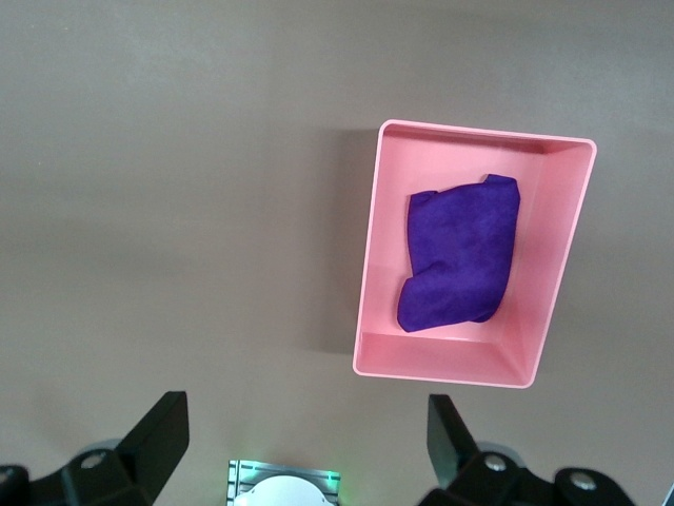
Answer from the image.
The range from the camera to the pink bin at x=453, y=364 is 570 millimeters.
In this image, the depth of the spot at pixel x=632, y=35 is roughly 499 millimeters.
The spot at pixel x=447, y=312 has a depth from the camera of 595 millimeters.
